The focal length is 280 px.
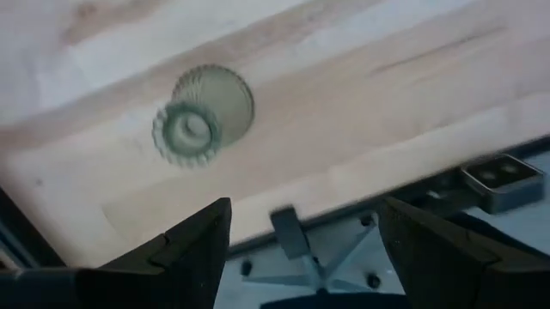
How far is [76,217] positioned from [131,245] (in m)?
0.061

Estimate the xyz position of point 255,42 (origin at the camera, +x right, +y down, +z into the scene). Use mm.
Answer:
(-18, -94, 227)

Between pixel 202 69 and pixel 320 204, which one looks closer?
pixel 202 69

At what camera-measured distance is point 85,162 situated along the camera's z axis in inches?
10.32

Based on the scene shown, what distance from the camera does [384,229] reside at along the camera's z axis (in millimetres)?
100

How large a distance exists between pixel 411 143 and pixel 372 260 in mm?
138

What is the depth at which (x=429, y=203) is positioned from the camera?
270mm

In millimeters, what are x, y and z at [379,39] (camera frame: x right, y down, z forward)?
(84, -97, 228)

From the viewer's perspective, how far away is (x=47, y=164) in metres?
0.262

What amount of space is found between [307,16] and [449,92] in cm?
14.2

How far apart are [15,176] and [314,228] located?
298 millimetres

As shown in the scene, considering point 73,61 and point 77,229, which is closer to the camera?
point 73,61

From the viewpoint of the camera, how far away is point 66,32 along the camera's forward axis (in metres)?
0.222

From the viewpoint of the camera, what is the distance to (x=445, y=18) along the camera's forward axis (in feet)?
0.731

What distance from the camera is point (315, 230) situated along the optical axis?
292mm

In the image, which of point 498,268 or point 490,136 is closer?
point 498,268

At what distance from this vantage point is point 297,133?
0.838ft
